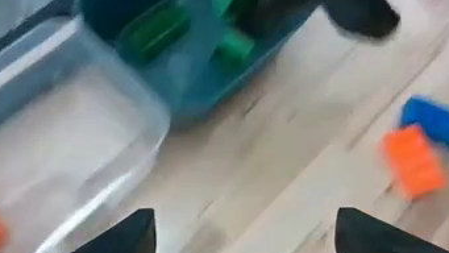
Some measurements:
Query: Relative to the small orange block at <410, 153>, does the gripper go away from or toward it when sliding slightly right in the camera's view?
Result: Toward
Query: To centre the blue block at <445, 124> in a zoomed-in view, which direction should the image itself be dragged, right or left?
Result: Left
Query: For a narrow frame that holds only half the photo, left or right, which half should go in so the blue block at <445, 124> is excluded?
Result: Left
